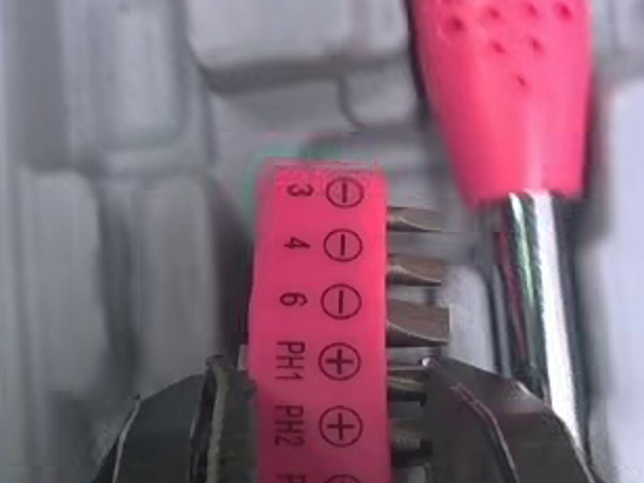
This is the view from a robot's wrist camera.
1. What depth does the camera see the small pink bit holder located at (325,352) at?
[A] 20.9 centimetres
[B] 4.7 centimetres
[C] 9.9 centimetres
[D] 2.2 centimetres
[C]
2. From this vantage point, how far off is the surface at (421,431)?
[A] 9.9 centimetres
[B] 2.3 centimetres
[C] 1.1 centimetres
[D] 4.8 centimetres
[A]
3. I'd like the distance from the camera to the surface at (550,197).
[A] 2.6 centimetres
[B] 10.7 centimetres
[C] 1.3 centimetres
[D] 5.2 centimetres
[B]
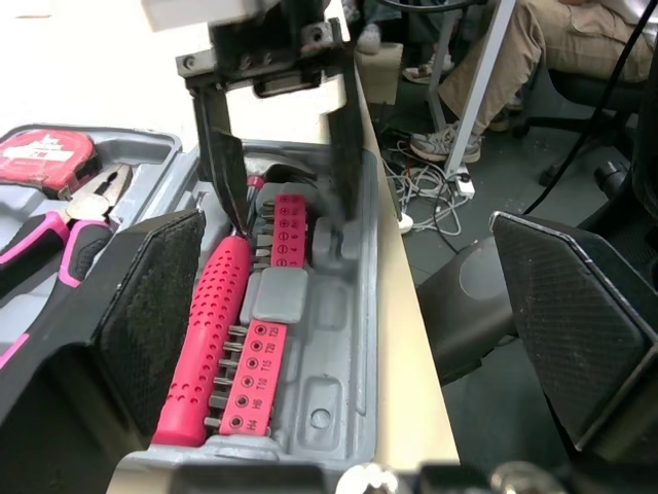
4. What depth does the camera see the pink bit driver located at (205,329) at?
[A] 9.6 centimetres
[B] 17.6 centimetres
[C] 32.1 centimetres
[B]
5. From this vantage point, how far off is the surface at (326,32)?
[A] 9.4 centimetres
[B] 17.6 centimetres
[B]
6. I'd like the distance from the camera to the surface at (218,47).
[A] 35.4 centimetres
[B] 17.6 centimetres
[B]
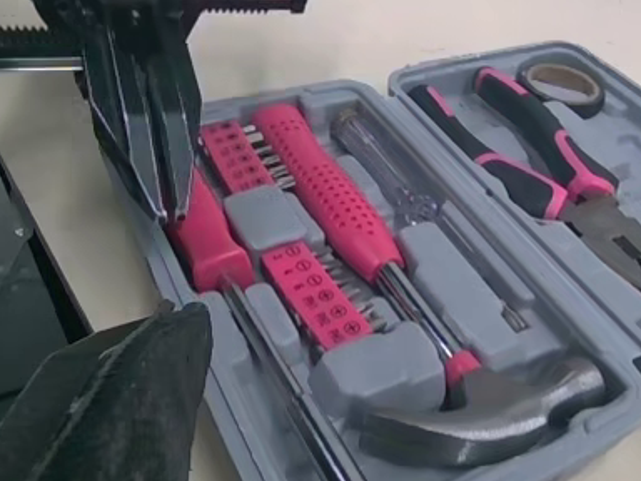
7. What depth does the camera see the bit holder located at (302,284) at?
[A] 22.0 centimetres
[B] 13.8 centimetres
[A]
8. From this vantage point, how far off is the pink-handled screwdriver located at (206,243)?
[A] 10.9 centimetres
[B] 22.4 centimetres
[B]
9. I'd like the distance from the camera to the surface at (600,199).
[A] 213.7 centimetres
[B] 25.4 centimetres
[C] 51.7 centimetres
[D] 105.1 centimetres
[B]
